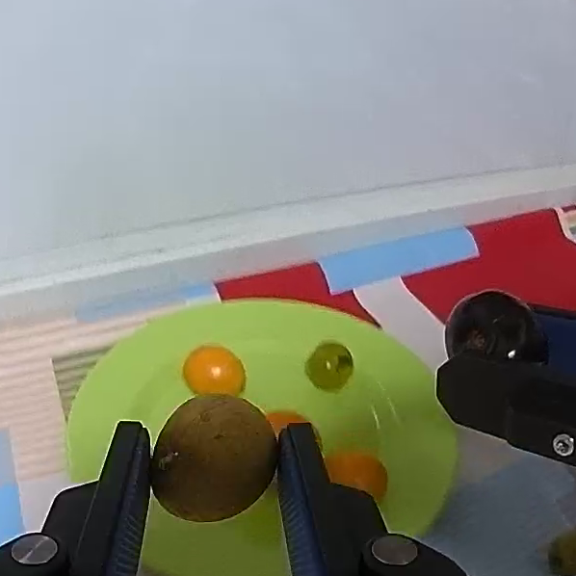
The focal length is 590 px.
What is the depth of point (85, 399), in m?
0.335
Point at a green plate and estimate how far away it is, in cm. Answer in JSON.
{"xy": [124, 406], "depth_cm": 33.9}
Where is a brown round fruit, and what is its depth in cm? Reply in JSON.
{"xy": [213, 458], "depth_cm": 11.0}
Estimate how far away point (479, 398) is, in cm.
12.1
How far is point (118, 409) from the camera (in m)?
0.335
